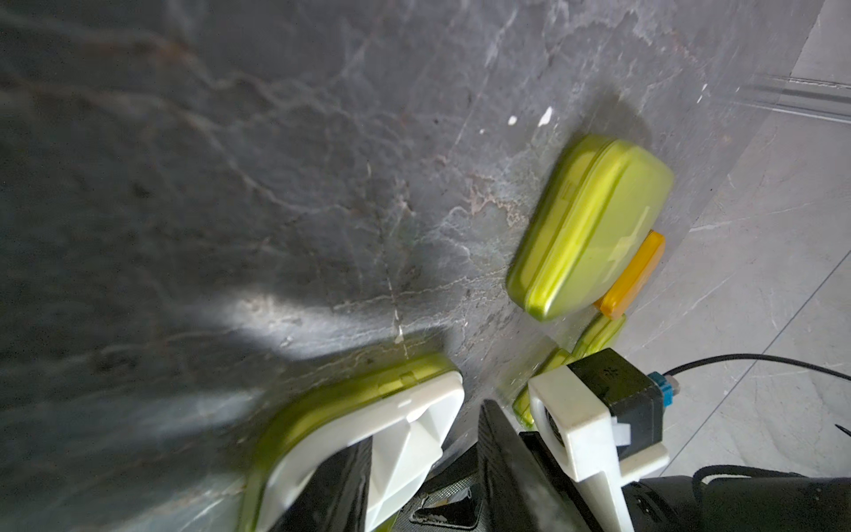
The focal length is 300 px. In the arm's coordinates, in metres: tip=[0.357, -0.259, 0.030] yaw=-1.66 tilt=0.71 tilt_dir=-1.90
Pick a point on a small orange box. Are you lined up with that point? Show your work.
Small orange box: pixel (622, 294)
Going straight down, the gripper lands at: (421, 418)
Gap right in the image: about 0.192 m
Gap up in the image: about -0.059 m (as if seen from straight overhead; perspective puts the point's pixel above the landing spot)
Image right, in the arm's axes = (cos(yaw), sin(yaw)) = (cos(-1.66), sin(-1.66)) = (-0.089, -0.996)
Image up, in the arm's axes = (-sin(yaw), cos(yaw)) = (0.996, -0.089)
Move = gap right * image right + gap up * image up = 0.192 * (-0.089, -0.996) + (-0.059) * (0.996, -0.089) = (-0.076, -0.186) m
Goal = tip + move = (0.357, -0.259) + (-0.076, -0.186) = (0.281, -0.445) m
Length of the move = sqrt((-0.076)^2 + (-0.186)^2) = 0.201 m
Lined up (within 0.02 m)? 0.201 >= 0.02, so no
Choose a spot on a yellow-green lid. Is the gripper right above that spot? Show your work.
Yellow-green lid: pixel (610, 183)
Going straight down, the gripper lands at: (421, 418)
Gap right in the image: about 0.072 m
Gap up in the image: about 0.058 m
Image right, in the arm's axes = (cos(yaw), sin(yaw)) = (cos(-1.66), sin(-1.66)) = (-0.089, -0.996)
Image up, in the arm's axes = (-sin(yaw), cos(yaw)) = (0.996, -0.089)
Move = gap right * image right + gap up * image up = 0.072 * (-0.089, -0.996) + 0.058 * (0.996, -0.089) = (0.051, -0.077) m
Goal = tip + move = (0.357, -0.259) + (0.051, -0.077) = (0.408, -0.336) m
Length of the move = sqrt(0.051^2 + (-0.077)^2) = 0.092 m
Lined up (within 0.02 m)? 0.092 >= 0.02, so no
